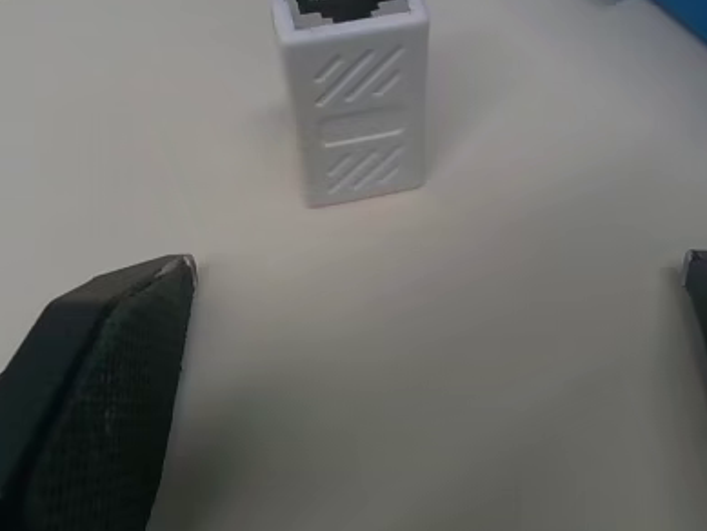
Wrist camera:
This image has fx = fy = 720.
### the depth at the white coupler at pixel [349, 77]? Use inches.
It's 4 inches away.

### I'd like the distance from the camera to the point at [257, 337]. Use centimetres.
Depth: 10 centimetres.

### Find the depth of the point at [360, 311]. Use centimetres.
The point at [360, 311] sits about 10 centimetres away.

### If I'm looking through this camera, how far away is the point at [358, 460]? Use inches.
Around 4 inches.

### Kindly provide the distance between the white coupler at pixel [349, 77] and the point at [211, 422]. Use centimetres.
They're about 5 centimetres apart.

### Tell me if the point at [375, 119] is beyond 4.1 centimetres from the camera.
yes

